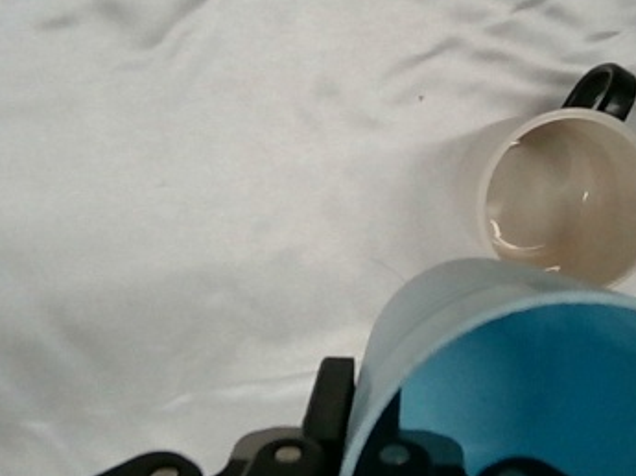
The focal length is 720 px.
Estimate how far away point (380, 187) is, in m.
0.422
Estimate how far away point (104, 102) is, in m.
0.404
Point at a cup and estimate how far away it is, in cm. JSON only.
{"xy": [559, 183], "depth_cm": 42.8}
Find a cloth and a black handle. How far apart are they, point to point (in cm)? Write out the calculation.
Cloth: at (163, 50), depth ~ 40.6 cm
Black handle: at (609, 87), depth ~ 37.5 cm
Difference across the image ~ 24.6 cm
Depth difference = 40.6 - 37.5 = 3.1 cm
Distance = sqrt(difference across the image**2 + depth difference**2) = sqrt(24.6**2 + 3.1**2) = 24.8 cm
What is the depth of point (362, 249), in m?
0.423
